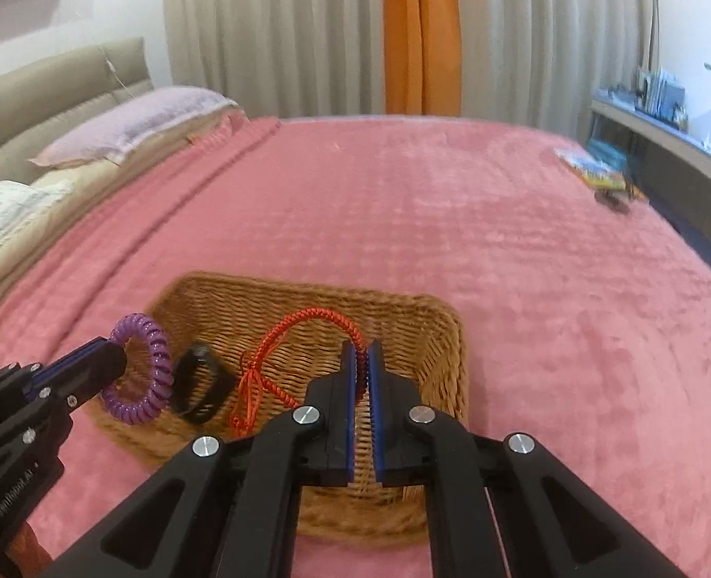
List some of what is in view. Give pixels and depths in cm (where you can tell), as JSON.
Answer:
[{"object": "orange-red braided cord bracelet", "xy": [322, 317]}, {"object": "rectangular woven wicker basket", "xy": [431, 353], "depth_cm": 25.0}, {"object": "pink plush bedspread", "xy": [467, 228], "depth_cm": 44.5}, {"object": "black band bracelet", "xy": [199, 385]}]

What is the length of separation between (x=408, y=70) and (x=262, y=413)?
1.741 m

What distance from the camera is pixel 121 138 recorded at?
60.4 centimetres

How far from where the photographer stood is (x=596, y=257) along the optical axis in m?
0.376

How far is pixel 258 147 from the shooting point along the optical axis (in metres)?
0.863

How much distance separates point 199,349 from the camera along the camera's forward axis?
230mm

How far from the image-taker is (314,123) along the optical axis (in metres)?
1.065

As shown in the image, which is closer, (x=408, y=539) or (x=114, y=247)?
(x=408, y=539)

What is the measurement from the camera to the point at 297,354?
0.288 metres

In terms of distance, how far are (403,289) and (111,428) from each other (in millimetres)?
317

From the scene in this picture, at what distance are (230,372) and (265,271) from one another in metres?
0.183

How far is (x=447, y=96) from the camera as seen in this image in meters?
1.477

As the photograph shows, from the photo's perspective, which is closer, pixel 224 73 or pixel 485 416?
pixel 485 416

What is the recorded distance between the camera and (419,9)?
116.4cm

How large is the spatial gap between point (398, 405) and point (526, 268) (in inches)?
13.90

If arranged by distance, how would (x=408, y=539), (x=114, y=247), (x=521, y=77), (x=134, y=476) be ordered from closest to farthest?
1. (x=408, y=539)
2. (x=134, y=476)
3. (x=114, y=247)
4. (x=521, y=77)

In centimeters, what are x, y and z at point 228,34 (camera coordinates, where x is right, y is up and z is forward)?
(-76.9, 149.1, 133.6)

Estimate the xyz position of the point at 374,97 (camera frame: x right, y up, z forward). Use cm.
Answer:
(9.9, 105.0, 153.6)
